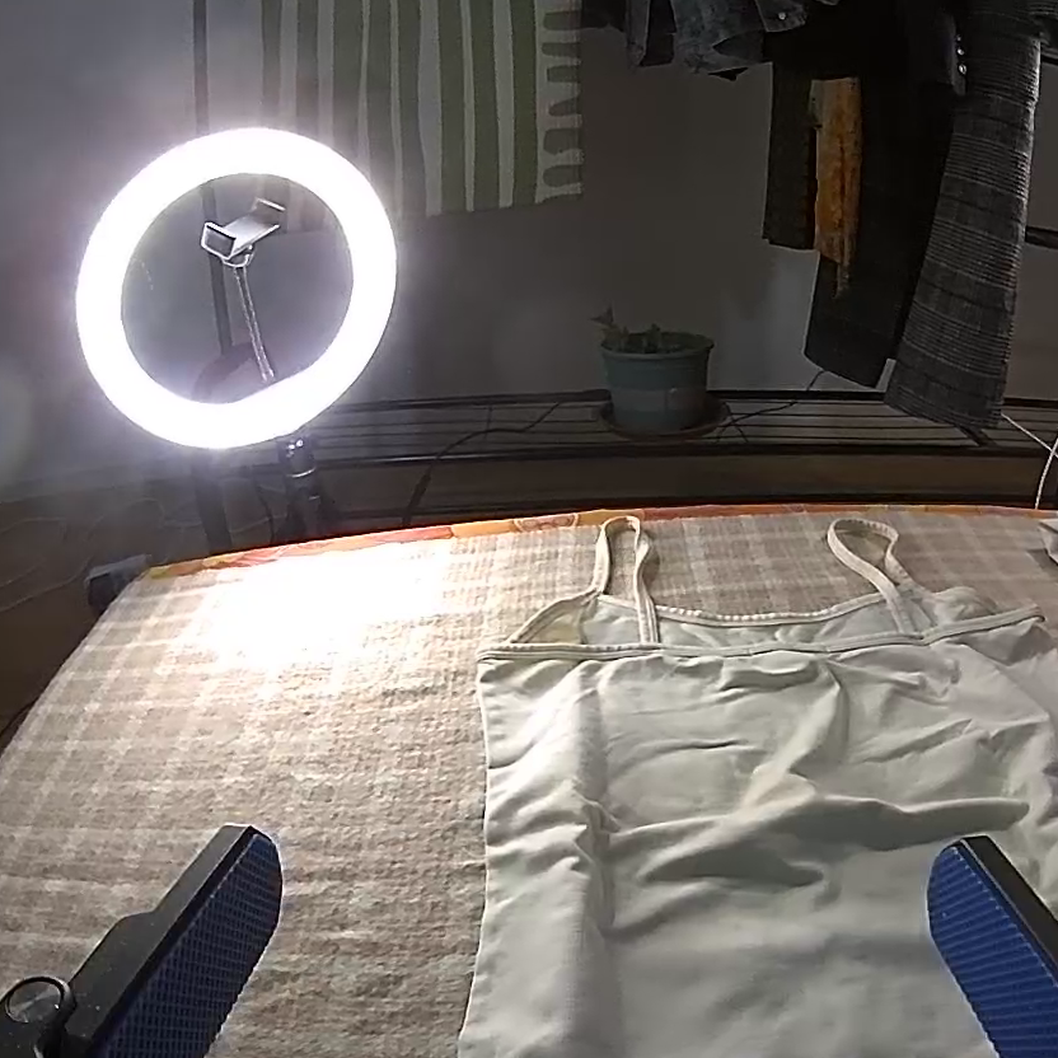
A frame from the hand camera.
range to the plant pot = 98.9 centimetres.
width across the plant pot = 13.1 centimetres.
